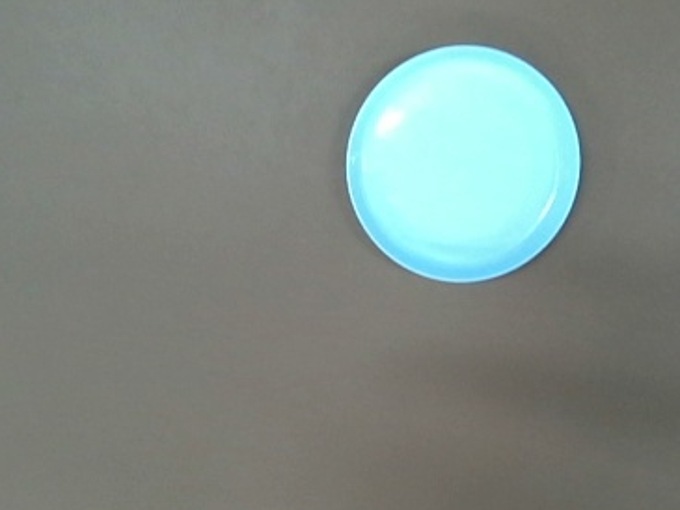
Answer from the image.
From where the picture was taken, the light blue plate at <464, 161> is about 0.587 m away.
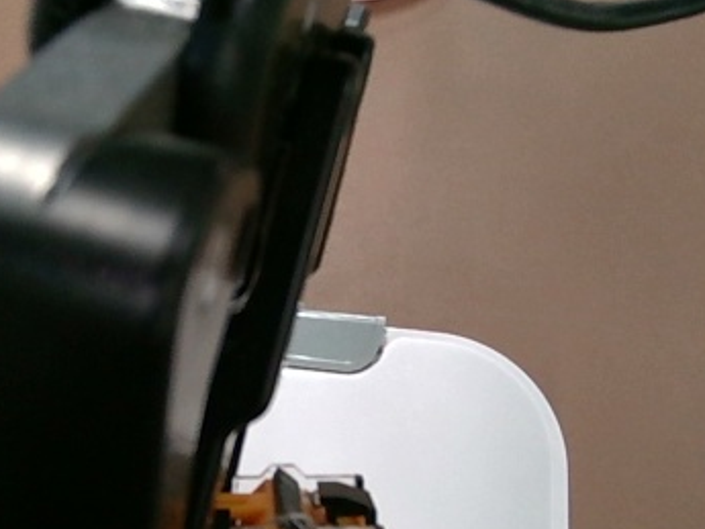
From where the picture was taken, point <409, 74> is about 0.638 m away.
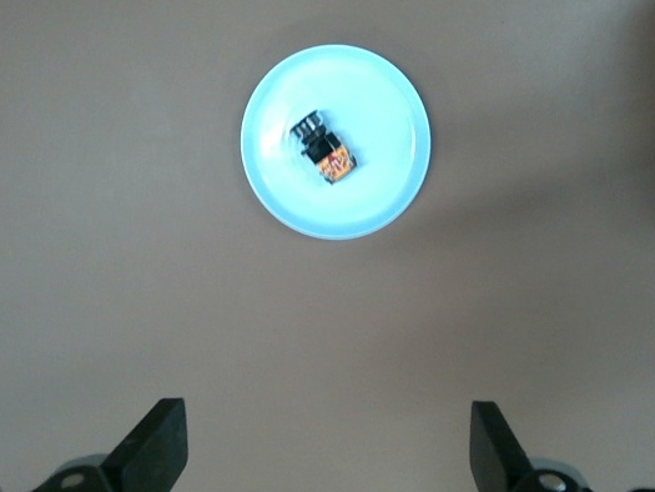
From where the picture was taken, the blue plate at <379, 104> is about 0.473 m away.
